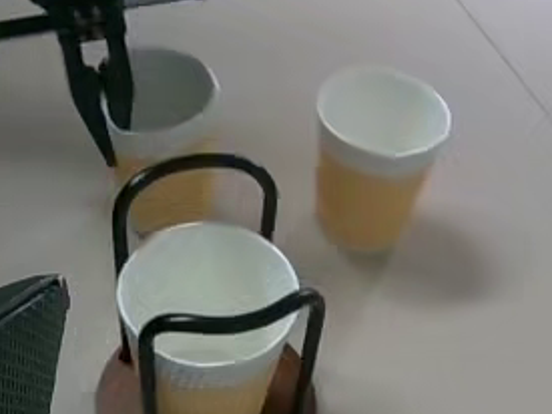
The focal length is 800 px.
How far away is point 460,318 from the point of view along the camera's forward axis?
426 millimetres

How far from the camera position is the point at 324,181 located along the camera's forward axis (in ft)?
1.447

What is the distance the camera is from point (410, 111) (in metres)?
0.440

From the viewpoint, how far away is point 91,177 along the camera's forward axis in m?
0.468

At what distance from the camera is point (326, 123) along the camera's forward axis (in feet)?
1.333

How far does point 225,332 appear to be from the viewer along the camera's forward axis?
0.264 m

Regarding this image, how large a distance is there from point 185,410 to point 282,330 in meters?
0.053

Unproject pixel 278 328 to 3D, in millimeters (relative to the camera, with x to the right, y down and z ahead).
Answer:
(1, 45, 296)

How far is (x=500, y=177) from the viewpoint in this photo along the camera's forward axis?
50.5 cm

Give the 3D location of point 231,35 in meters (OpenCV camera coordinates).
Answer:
(-0.033, -0.126, 0.582)

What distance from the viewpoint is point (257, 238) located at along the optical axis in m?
0.316

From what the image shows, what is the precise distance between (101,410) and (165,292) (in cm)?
8.3

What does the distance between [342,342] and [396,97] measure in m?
0.139

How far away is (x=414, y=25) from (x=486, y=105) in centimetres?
10.2

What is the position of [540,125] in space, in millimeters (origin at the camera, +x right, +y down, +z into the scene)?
(181, -56, 545)

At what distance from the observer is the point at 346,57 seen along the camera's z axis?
0.579m

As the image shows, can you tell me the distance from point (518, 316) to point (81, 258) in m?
0.238
